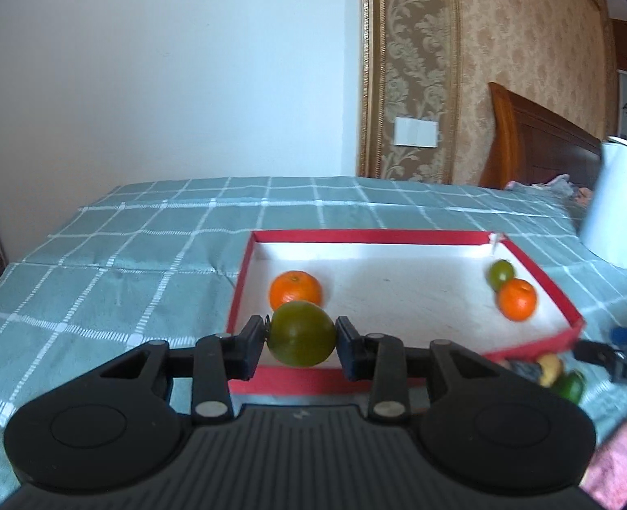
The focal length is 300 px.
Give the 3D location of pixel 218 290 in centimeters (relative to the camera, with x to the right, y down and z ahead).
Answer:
(-9.2, 3.4, 28.3)

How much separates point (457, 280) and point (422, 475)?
0.302 metres

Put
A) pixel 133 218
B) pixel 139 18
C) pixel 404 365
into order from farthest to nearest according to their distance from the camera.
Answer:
pixel 139 18 → pixel 133 218 → pixel 404 365

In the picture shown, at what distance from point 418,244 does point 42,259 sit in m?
0.507

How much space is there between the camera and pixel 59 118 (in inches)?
22.20

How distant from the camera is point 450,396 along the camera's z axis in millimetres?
62

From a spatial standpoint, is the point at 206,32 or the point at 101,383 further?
the point at 206,32

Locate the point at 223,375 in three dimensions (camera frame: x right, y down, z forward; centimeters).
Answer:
(-2.4, 3.3, 7.5)

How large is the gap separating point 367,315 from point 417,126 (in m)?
0.809

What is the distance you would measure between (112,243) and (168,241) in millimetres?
87

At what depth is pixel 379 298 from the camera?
28.1 cm

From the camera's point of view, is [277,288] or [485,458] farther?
[277,288]

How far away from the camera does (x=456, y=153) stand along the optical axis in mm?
1032

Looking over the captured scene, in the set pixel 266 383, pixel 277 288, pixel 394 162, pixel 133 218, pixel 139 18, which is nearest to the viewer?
pixel 266 383

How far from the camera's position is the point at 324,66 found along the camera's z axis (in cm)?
77.0

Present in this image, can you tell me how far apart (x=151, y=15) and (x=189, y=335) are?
0.845 metres

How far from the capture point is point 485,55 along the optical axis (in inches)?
34.60

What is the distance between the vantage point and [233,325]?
8.20 inches

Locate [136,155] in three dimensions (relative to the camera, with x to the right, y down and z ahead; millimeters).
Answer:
(-492, -276, 710)

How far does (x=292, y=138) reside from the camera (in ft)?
2.765

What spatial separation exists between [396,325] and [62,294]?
0.347 metres

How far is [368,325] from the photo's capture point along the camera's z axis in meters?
0.248

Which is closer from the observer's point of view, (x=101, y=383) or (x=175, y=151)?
(x=101, y=383)
